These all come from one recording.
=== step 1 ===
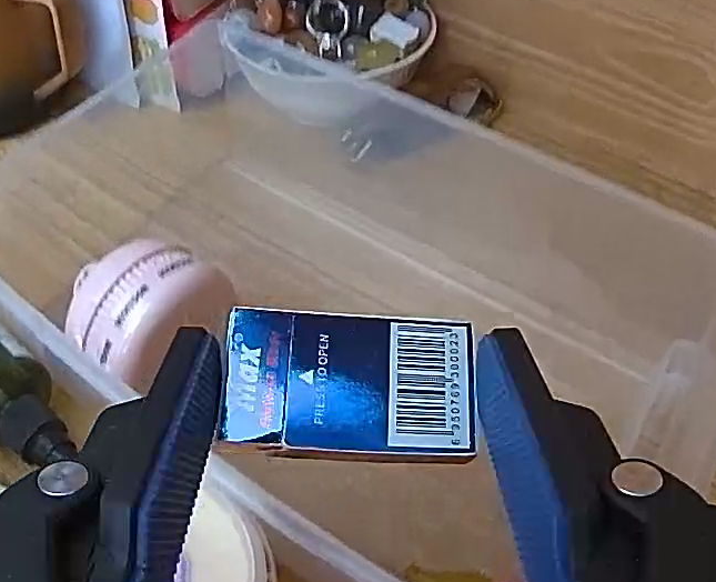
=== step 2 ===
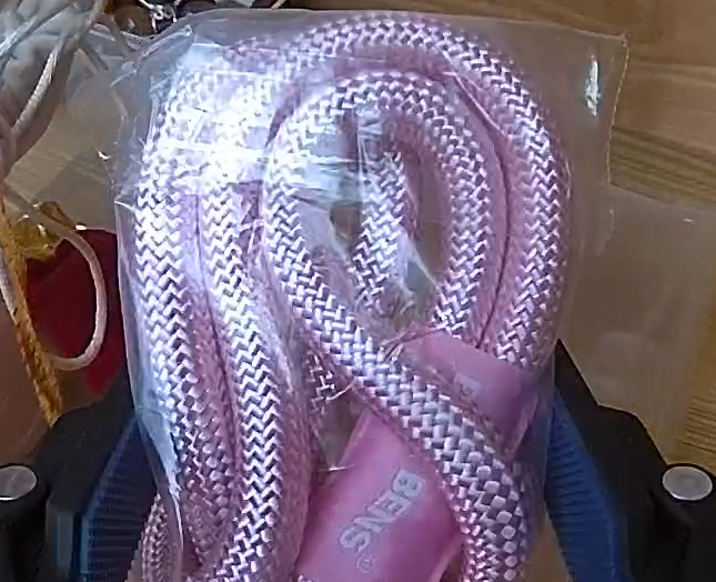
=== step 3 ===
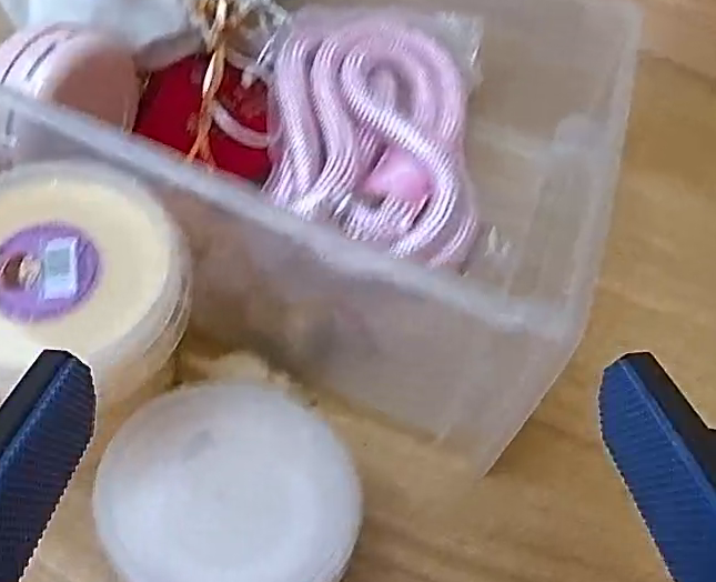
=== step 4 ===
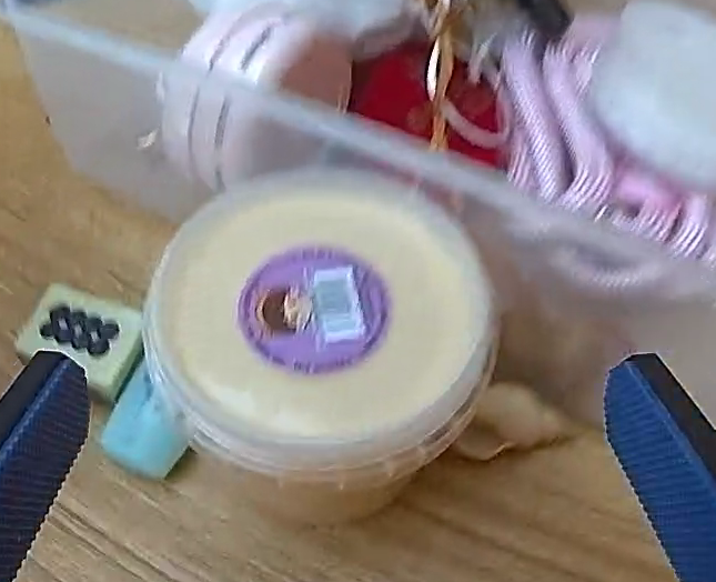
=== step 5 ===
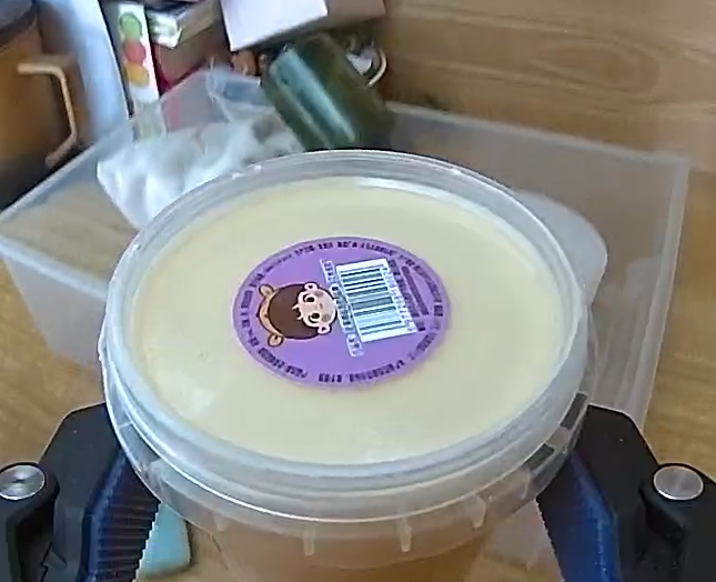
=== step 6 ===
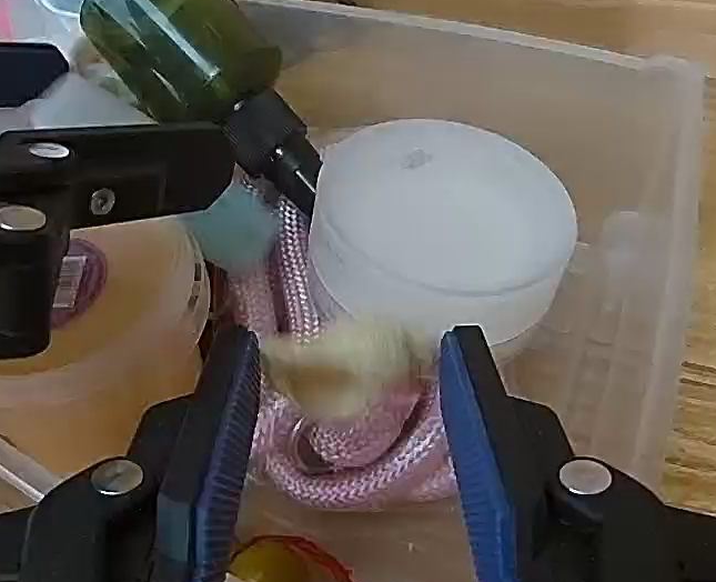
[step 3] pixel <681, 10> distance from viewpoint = 326 millimetres
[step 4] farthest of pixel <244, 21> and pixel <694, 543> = Pixel <244, 21>
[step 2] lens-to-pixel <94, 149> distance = 286 millimetres
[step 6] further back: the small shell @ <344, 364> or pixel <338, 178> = Pixel <338, 178>
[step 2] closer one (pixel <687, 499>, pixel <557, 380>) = Pixel <687, 499>
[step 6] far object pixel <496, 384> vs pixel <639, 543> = Pixel <496, 384>
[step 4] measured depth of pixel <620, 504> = 166 millimetres
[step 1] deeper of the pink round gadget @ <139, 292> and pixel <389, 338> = The pink round gadget @ <139, 292>
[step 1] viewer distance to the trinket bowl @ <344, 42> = 309 millimetres
